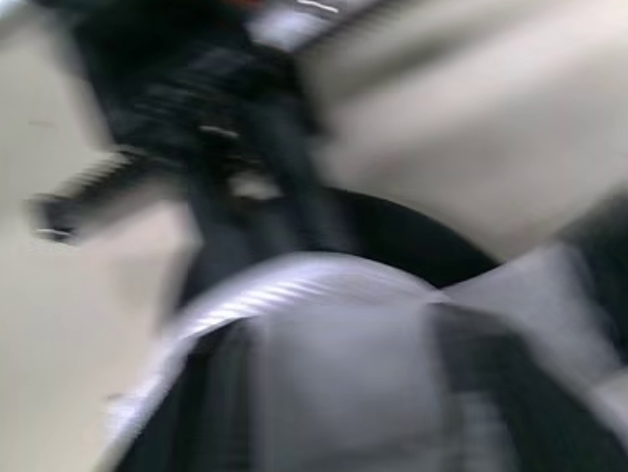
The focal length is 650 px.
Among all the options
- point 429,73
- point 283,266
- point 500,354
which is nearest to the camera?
point 500,354

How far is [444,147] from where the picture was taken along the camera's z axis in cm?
21.0

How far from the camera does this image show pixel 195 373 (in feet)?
0.273

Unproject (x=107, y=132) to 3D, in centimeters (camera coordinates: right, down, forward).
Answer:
(-4.2, -2.1, 13.3)

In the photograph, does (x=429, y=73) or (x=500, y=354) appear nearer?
(x=500, y=354)

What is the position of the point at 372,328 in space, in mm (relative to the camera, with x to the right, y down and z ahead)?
(10, 16, 109)

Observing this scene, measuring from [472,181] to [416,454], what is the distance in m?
0.122

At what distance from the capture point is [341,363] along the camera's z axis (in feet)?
0.347

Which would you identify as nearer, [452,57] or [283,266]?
[283,266]

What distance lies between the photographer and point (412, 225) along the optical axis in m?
0.159

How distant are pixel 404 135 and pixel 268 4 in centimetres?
8.2

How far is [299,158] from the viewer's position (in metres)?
0.129

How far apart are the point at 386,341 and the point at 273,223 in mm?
36

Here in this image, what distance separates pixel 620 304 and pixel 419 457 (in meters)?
0.047

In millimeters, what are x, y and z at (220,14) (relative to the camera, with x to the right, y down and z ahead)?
(-18, -43, 130)

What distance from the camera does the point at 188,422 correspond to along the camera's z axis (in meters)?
0.075

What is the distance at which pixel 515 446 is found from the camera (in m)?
0.071

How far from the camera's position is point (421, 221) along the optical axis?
0.161 metres

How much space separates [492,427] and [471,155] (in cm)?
14.5

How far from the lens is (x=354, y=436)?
0.330 feet

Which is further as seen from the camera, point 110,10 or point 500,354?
point 110,10

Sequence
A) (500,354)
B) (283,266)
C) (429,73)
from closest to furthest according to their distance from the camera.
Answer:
(500,354) → (283,266) → (429,73)
